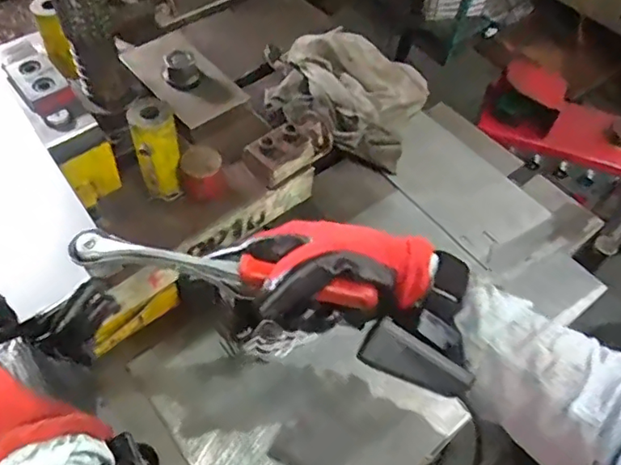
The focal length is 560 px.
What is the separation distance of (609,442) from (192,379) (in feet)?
1.27

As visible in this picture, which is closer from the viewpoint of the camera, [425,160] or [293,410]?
[293,410]

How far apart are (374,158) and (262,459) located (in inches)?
16.31

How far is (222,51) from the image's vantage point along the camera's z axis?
2.997ft

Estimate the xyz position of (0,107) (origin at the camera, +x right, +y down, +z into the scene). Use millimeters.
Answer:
(-282, -113, 493)

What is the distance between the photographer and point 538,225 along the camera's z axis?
0.73 meters

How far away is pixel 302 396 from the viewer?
588mm

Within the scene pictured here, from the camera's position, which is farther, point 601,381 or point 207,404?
point 207,404

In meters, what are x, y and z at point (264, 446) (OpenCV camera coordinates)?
(-0.045, 0.209, 0.550)

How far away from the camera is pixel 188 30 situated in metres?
0.91

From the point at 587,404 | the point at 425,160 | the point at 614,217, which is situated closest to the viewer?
the point at 587,404

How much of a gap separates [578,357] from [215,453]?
0.34 m

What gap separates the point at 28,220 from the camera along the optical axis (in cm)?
43.2

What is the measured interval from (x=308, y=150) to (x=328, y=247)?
22.7 cm

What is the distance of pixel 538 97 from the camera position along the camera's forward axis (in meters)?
1.16

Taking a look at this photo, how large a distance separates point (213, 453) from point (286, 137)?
32.0 centimetres

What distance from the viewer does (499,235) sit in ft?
2.40

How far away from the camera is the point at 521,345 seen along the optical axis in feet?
1.23

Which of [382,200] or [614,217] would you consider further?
[614,217]

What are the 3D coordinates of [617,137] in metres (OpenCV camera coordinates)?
(0.642, -0.201, 1.201)

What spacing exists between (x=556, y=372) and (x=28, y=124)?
1.517 ft

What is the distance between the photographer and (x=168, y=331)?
59.6 centimetres

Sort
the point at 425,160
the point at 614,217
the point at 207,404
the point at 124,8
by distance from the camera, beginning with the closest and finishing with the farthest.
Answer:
the point at 207,404 < the point at 124,8 < the point at 425,160 < the point at 614,217
